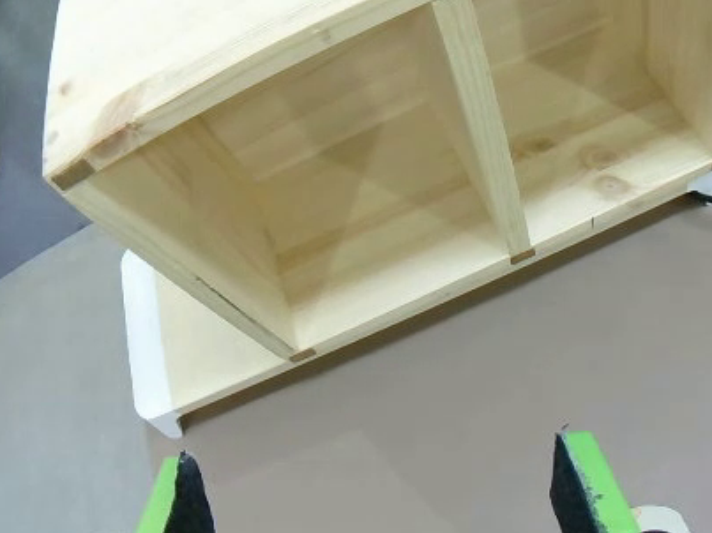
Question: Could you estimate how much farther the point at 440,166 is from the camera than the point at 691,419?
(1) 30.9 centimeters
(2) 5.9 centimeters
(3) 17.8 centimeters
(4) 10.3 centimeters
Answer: (4)

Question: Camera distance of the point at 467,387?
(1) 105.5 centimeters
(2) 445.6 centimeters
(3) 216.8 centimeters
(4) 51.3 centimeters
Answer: (4)

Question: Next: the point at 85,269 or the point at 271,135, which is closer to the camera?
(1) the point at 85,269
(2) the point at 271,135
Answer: (2)

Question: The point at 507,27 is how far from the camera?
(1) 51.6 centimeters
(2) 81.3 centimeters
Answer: (1)

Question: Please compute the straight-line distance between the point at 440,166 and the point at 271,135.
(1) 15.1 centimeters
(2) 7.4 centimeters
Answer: (1)

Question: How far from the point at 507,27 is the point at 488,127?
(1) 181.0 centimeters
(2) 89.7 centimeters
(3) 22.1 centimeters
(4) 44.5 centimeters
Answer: (3)

